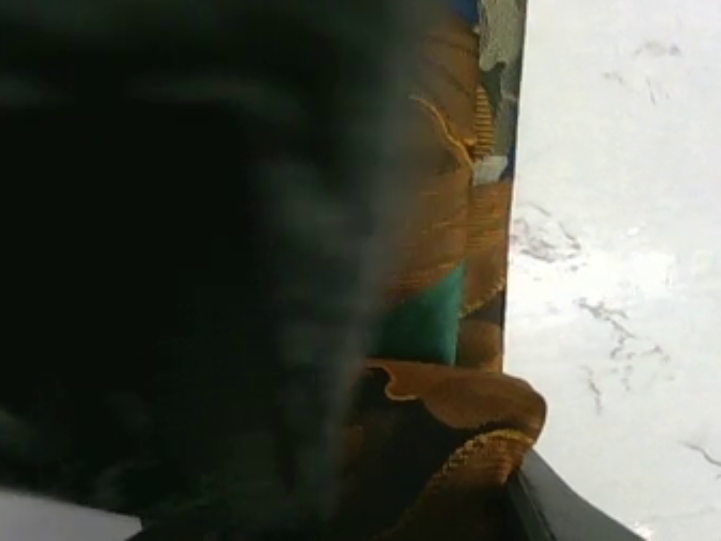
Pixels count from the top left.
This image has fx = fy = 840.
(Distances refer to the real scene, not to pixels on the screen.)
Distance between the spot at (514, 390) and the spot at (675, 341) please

About 0.060m

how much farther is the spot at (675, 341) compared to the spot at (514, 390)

About 0.045m

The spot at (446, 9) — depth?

About 0.129m

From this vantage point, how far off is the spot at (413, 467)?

About 0.110m

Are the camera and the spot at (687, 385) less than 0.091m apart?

No

